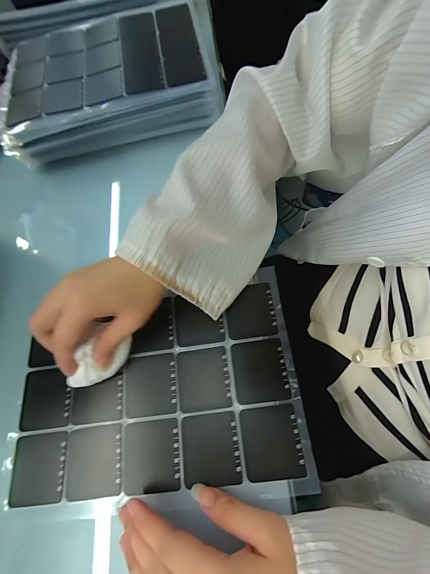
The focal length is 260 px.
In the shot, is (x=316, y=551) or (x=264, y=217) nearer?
(x=316, y=551)

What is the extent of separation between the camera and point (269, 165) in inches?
10.39

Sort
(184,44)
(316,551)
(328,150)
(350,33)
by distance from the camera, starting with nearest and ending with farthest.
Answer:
(316,551)
(350,33)
(328,150)
(184,44)

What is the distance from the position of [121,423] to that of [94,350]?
0.073m

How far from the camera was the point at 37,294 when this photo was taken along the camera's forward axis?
43.4cm

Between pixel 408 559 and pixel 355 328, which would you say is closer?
pixel 408 559

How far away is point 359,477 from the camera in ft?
1.063

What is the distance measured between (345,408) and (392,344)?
10.9 cm

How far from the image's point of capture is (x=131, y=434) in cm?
23.3

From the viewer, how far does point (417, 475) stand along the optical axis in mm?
243

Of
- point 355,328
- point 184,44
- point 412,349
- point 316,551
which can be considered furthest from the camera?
point 184,44

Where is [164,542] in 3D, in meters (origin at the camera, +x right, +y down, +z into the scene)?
(-0.034, 0.174, 0.171)

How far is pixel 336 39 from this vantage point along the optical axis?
8.25 inches

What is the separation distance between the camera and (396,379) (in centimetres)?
27.1

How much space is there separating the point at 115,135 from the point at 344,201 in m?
0.308

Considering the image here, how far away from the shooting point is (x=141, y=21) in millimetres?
385

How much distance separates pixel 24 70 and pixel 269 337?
49.3 cm

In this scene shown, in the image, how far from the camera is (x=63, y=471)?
0.752 ft

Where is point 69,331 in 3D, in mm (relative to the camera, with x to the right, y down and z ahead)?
(-114, 35, 204)

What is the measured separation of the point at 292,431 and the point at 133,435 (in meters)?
0.142

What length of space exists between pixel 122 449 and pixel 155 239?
7.40 inches

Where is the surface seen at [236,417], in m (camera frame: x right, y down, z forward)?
(0.019, 0.117, 0.226)

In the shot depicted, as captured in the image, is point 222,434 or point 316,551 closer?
point 316,551
